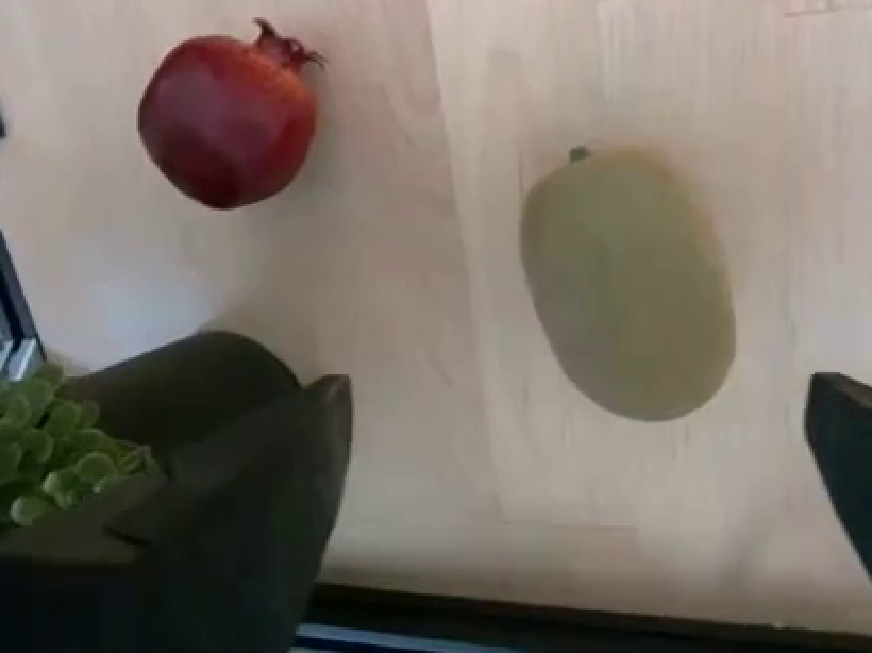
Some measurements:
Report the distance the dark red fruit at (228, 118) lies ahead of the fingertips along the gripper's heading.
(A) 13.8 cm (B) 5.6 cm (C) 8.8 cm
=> (C)
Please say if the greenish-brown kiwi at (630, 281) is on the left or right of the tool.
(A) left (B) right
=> (B)
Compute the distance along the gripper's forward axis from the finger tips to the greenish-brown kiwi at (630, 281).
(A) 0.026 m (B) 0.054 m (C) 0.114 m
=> (B)
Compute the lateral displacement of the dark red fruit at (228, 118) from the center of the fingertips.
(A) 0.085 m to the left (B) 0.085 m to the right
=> (A)
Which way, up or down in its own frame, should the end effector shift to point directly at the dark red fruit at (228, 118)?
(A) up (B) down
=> (A)
